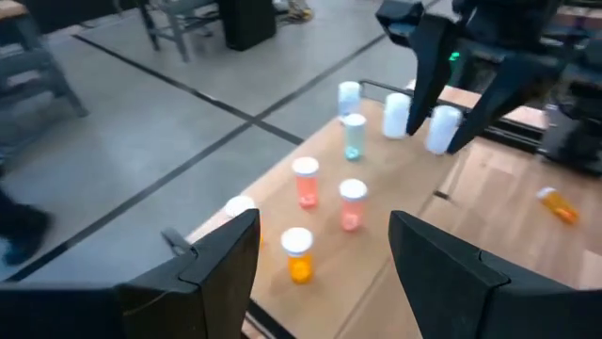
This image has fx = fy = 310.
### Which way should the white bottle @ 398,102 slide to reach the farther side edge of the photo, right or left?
Left.

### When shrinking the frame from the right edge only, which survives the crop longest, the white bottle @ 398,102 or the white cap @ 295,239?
The white cap.

